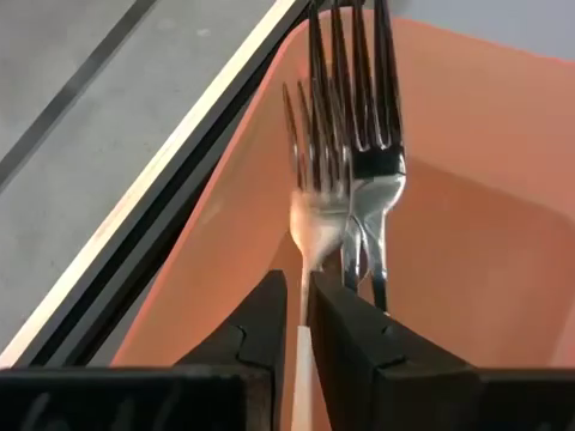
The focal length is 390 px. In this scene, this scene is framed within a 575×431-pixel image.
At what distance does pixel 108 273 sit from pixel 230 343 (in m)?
0.13

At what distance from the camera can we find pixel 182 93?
1224 millimetres

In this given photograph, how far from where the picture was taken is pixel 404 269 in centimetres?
15.3

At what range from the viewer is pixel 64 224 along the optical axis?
3.834 ft

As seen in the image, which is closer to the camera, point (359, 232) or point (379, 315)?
point (379, 315)

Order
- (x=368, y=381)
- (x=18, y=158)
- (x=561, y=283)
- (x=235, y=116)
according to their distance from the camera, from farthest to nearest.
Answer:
(x=18, y=158) > (x=235, y=116) > (x=561, y=283) > (x=368, y=381)

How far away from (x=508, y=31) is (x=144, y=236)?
0.594 feet

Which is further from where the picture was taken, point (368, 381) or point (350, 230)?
point (350, 230)

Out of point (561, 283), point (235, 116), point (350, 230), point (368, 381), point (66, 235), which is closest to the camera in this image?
point (368, 381)

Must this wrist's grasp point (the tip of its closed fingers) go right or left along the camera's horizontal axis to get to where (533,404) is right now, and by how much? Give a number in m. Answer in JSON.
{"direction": "right", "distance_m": 0.020}

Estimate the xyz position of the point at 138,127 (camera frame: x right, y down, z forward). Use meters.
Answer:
(-0.480, -0.283, 1.216)

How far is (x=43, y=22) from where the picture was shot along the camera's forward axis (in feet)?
4.61

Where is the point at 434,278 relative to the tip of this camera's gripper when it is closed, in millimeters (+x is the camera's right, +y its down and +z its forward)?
(53, 4, 41)

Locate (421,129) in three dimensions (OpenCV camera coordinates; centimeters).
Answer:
(5.4, -3.5, 16.0)

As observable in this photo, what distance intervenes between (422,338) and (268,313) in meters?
0.03

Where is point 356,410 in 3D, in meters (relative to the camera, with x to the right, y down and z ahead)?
(0.012, 0.033, 0.067)

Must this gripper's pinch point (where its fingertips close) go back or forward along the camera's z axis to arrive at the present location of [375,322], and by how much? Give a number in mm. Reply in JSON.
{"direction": "back", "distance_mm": 36}

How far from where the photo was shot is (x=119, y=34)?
1.33m

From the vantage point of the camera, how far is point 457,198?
0.16 meters

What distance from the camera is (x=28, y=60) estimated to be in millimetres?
1371

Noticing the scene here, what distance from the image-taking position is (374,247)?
0.11 meters

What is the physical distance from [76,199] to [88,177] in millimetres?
78

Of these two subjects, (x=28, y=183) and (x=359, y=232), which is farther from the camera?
(x=28, y=183)

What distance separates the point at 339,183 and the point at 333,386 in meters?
0.05

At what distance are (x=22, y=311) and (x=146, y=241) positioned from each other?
4.034 ft

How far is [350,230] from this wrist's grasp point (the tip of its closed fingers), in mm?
22

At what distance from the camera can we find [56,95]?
1306mm
